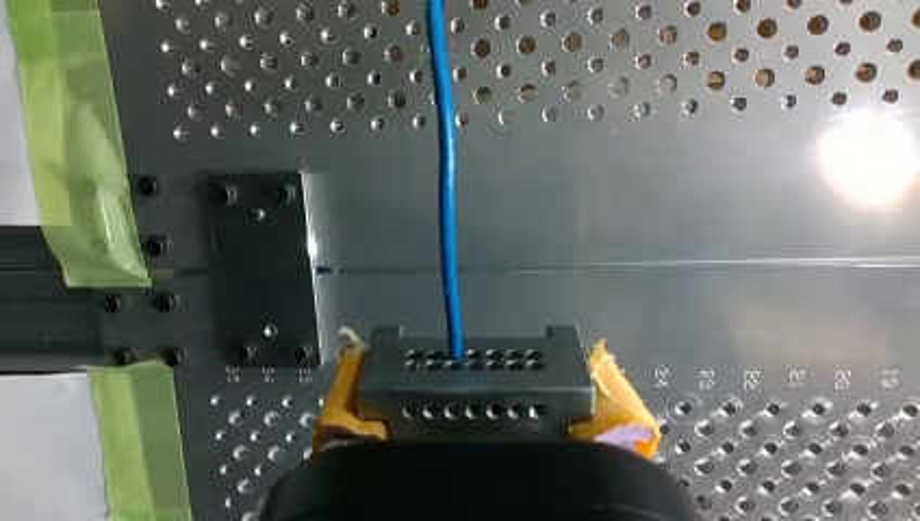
From this vantage point, how far off is the metal bracket at column 263, row 281? Approximately 12.9 inches
